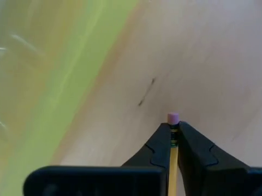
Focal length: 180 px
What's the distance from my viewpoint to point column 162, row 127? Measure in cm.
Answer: 9.3 cm.
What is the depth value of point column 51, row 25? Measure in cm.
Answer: 12.1 cm.
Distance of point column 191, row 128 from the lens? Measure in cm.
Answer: 8.8 cm.
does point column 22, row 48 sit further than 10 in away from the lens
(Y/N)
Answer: N.
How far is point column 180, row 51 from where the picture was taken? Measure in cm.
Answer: 11.0 cm.
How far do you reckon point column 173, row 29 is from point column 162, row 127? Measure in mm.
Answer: 61 mm.
